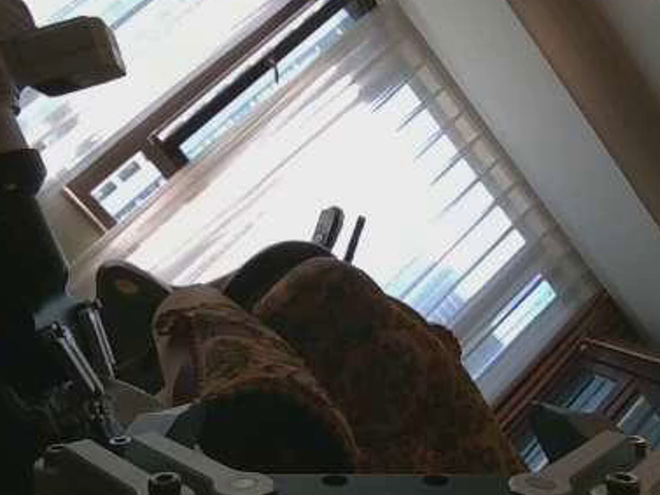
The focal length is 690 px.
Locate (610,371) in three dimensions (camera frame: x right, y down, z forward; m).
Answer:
(1.435, 0.637, 3.467)

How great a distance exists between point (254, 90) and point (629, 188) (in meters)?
1.798

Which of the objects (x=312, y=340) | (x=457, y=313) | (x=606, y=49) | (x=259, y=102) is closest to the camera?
(x=312, y=340)

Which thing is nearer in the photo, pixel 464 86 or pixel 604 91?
pixel 604 91

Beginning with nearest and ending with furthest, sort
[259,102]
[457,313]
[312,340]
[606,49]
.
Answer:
[312,340] → [606,49] → [259,102] → [457,313]

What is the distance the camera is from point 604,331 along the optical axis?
391.9 cm

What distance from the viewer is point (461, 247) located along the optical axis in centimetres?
375.6

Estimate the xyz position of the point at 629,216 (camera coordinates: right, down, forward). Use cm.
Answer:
(136.7, -14.3, 310.0)

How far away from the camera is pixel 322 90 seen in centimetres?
346.3

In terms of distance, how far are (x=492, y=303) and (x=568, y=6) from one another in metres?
1.715

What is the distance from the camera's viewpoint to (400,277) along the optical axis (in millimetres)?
3649

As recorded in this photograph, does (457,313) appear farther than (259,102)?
Yes

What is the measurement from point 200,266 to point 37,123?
0.983m

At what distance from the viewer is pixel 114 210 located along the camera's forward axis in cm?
326.4

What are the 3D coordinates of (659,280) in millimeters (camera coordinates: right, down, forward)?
(1598, 162, 3286)

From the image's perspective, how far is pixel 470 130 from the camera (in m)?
3.708

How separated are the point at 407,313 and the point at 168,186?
1.840 meters

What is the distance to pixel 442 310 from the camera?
3741mm

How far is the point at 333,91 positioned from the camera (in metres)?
3.481

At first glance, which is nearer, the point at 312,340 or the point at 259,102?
the point at 312,340

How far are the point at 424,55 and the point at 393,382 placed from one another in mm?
2437

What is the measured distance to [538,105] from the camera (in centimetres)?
307.6

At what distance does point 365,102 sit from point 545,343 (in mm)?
1691
